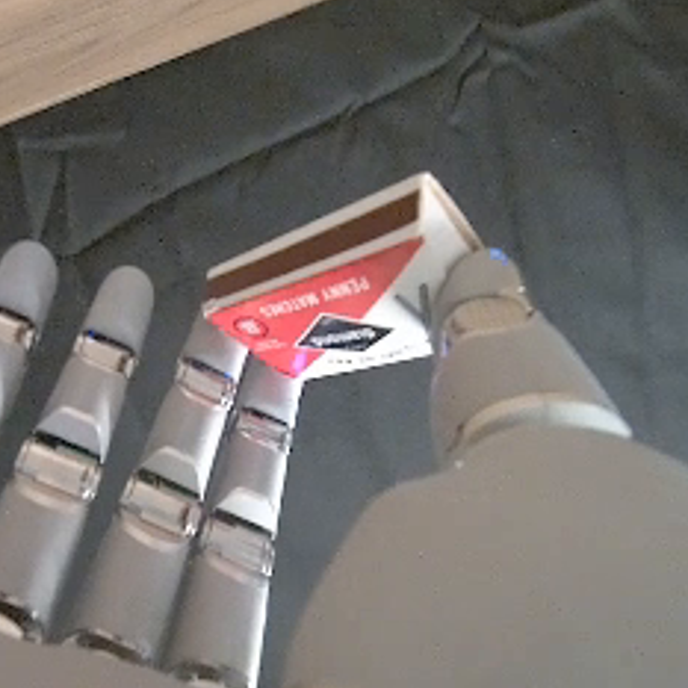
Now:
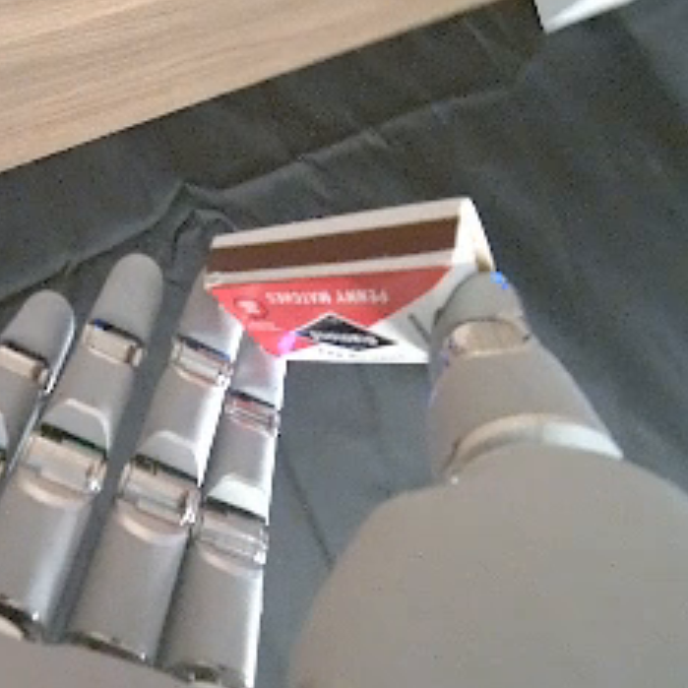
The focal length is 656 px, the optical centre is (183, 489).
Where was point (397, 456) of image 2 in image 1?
[656, 334]
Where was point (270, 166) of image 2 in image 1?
[581, 1]
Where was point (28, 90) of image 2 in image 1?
out of view
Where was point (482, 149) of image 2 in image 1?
out of view
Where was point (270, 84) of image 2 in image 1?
out of view
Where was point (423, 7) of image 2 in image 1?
out of view
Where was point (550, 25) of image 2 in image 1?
out of view
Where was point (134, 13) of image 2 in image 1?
out of view
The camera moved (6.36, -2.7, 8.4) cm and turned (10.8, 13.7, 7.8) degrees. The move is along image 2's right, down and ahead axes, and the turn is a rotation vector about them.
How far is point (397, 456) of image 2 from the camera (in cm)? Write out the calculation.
In image 1: (656, 334)
Lens distortion: small, but non-square pixels can throw off triangulation
Depth by eye ~ 66.2 cm
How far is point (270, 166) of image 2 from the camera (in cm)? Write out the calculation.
In image 1: (581, 1)
Lens distortion: small, but non-square pixels can throw off triangulation
Depth by eye ~ 59.9 cm
